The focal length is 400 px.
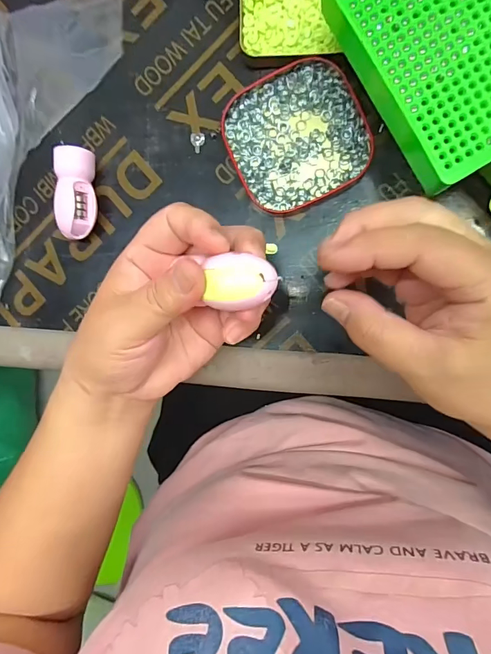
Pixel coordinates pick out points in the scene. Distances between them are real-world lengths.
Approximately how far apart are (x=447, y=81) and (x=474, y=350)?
18.0 centimetres

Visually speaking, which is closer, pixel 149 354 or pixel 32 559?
pixel 149 354

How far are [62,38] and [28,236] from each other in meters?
0.153

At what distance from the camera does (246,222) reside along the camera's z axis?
319mm

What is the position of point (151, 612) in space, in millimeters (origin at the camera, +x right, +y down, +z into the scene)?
(-44, 135, 189)

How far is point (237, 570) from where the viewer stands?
7.76 inches

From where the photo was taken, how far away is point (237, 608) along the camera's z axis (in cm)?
18.1

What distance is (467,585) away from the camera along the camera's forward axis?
180 millimetres

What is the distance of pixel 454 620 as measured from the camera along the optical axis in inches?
6.71

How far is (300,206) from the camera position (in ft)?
1.006

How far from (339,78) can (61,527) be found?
37.6 centimetres

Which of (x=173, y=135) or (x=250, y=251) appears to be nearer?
(x=250, y=251)

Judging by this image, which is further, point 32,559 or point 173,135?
point 173,135

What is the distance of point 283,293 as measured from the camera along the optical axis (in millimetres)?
317

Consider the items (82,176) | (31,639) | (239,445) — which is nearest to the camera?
(31,639)

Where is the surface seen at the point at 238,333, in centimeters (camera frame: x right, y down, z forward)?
(-0.4, 0.4, 23.5)

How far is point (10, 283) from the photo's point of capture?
13.55 inches

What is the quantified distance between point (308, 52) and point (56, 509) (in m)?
0.373

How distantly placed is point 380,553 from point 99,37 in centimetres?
37.2

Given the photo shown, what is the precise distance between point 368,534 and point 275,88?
1.025ft

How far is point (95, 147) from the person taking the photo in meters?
0.330

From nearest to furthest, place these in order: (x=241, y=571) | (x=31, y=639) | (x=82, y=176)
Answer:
(x=241, y=571) < (x=31, y=639) < (x=82, y=176)

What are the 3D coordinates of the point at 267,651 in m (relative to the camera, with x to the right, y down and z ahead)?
(0.009, 0.138, 0.170)
